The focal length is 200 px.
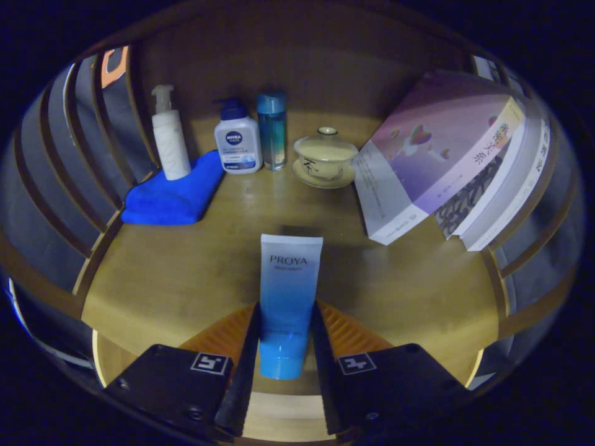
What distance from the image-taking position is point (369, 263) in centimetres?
18.5

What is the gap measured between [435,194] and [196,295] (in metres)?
0.224

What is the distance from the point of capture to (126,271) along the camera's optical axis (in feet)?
0.511

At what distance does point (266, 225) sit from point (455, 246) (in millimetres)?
249

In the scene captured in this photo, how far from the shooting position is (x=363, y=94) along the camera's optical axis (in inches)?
7.88

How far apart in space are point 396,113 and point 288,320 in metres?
0.278

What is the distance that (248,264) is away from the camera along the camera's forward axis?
0.182 m

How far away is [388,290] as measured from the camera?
6.45 inches

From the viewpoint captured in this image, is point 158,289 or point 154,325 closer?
point 154,325

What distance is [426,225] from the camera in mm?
227

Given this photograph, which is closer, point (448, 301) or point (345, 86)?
point (448, 301)

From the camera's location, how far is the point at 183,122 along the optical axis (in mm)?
230

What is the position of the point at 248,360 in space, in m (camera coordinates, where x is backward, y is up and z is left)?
(-0.074, -0.079, 0.024)

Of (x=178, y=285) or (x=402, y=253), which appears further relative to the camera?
(x=402, y=253)

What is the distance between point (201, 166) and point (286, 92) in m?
0.182

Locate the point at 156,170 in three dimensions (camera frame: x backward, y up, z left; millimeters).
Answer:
(-284, 113, 255)

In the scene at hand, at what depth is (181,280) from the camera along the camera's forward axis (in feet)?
0.530

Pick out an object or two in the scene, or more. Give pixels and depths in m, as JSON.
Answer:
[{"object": "blue tube", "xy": [287, 303], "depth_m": 0.125}, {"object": "lidded cup", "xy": [325, 158], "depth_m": 0.209}, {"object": "wooden countertop", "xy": [167, 279], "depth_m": 0.160}, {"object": "folded blue cloth", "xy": [170, 195], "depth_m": 0.227}]
